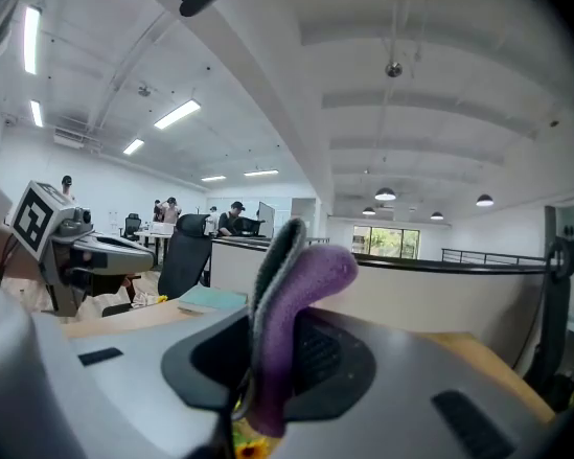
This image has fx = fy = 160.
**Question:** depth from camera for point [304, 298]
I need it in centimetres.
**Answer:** 8.1 centimetres

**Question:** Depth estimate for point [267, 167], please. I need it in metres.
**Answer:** 5.146 metres

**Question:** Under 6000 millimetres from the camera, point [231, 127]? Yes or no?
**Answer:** yes

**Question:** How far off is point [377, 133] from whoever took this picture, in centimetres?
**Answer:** 309.9 centimetres

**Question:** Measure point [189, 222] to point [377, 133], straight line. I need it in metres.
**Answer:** 4.150 metres

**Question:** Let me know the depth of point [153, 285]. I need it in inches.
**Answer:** 78.5 inches

